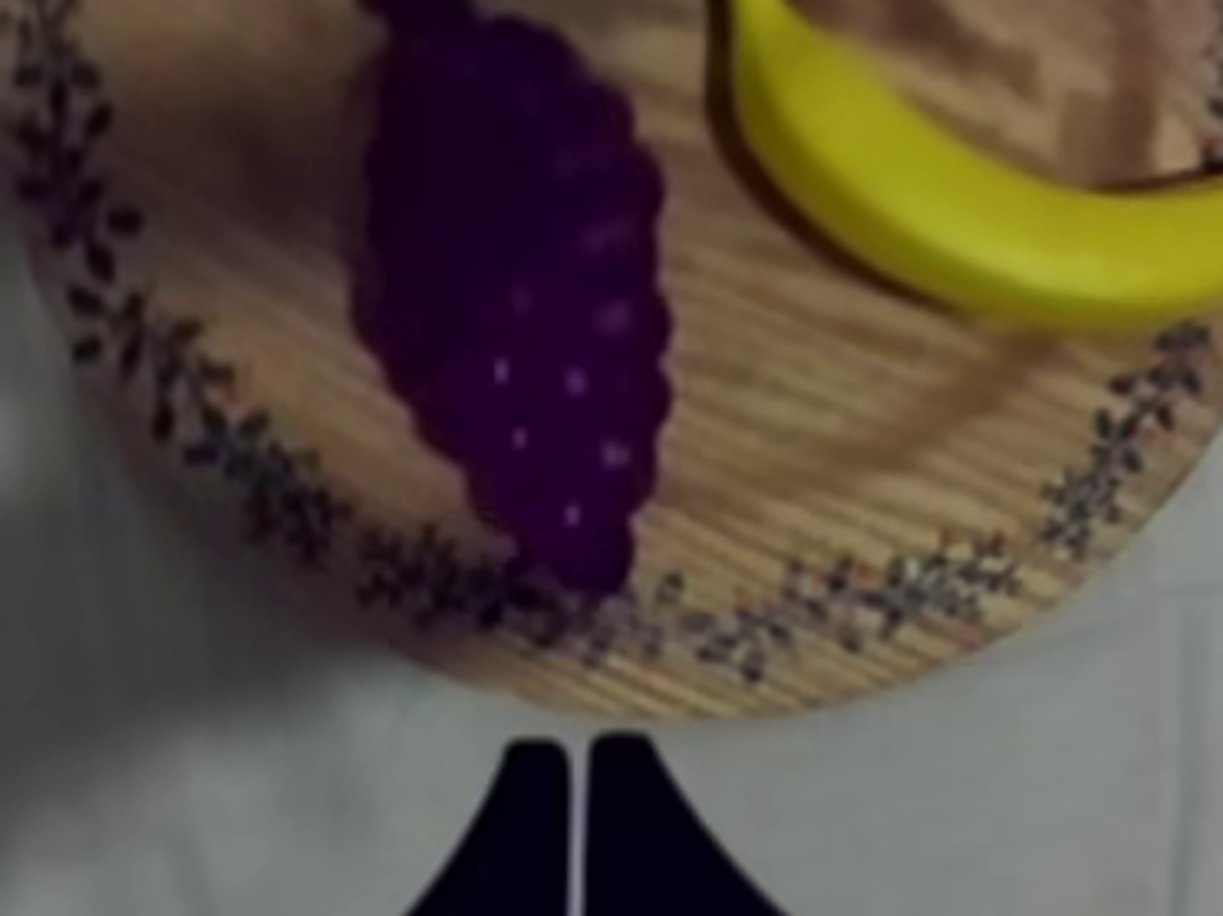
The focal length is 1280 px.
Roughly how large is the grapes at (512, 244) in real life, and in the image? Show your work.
Actual span ≈ 10.6 cm
Opposite edges: (512, 18), (512, 548)
Span in the image = 548 - 18 = 530 px
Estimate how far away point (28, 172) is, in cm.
25.8
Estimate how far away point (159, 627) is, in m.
0.290
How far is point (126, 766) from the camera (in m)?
0.295
